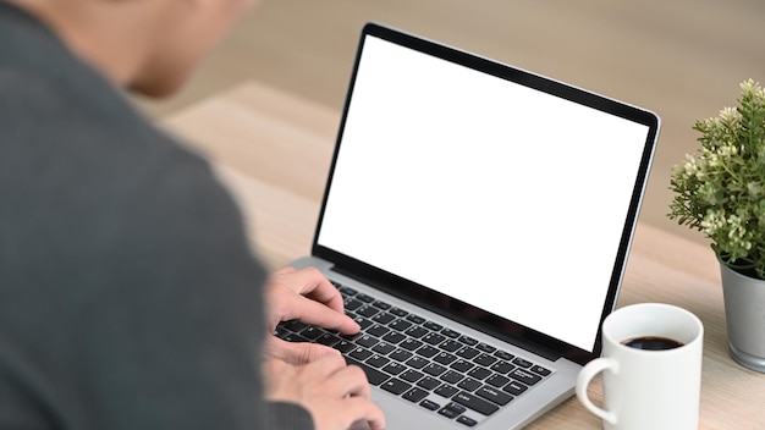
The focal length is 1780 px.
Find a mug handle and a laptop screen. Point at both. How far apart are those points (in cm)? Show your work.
Mug handle: pixel (587, 381), depth ≈ 142.0 cm
Laptop screen: pixel (485, 188), depth ≈ 161.2 cm
Gap in the image plane ≈ 17.2 cm
Depth gap = 161.2 - 142.0 = 19.2 cm
Straight-line distance = sqrt(gap in the image plane^2 + depth gap^2) = sqrt(17.2^2 + 19.2^2) = 25.8 cm
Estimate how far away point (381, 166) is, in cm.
167.4
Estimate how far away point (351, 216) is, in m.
1.69
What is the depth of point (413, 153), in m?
1.65
